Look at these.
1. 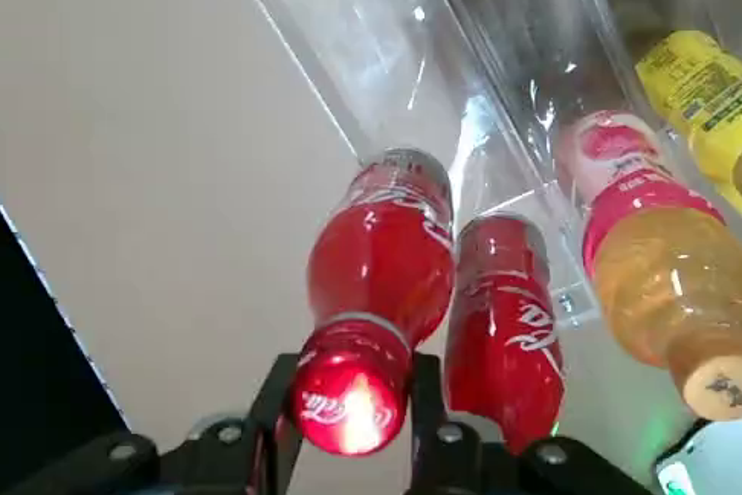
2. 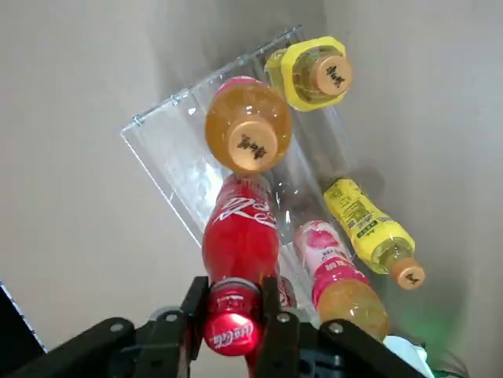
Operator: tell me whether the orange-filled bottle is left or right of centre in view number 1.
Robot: Right.
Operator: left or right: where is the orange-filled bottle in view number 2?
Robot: Right.
